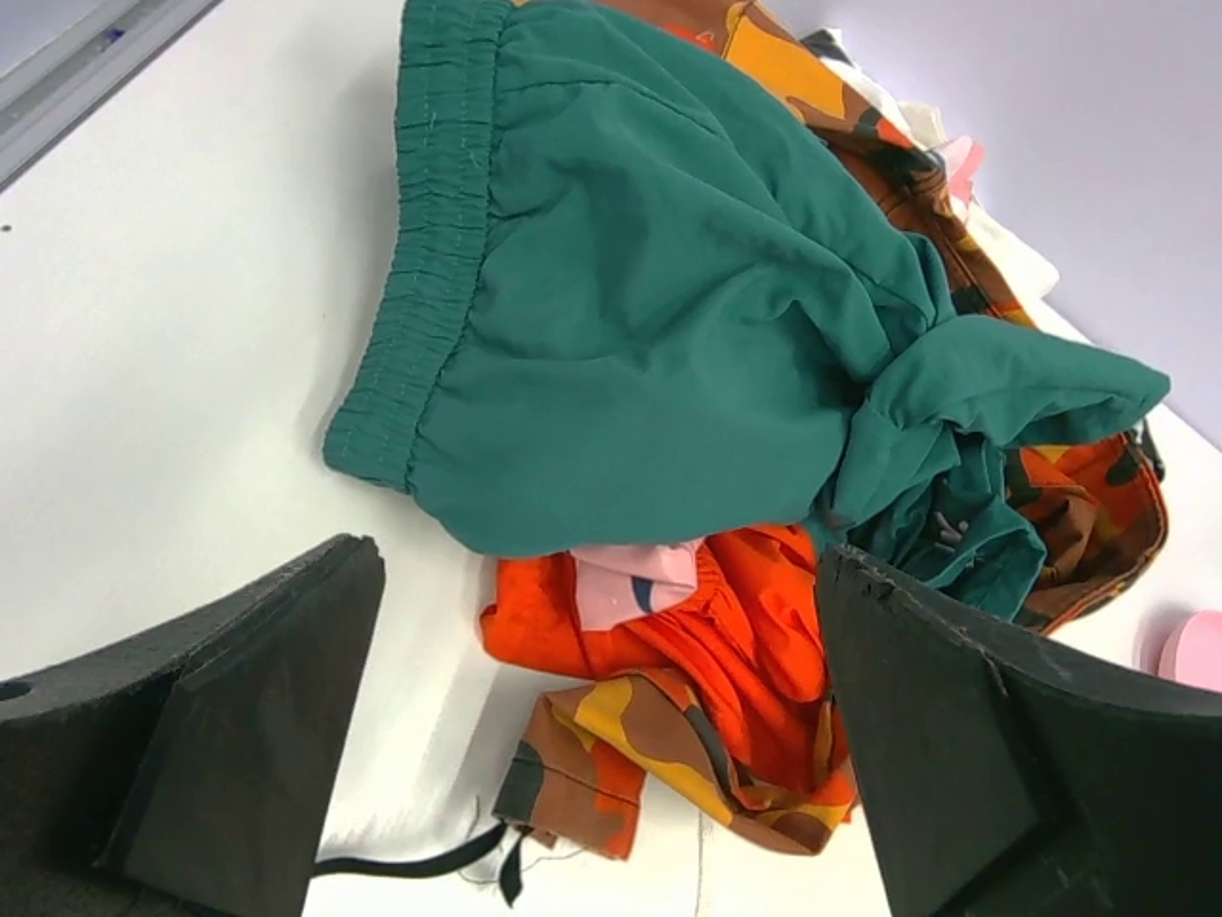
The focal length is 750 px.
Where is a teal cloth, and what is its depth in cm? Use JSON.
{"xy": [655, 333], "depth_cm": 30.8}
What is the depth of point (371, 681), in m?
0.33
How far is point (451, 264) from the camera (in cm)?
32.9
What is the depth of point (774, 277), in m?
0.32
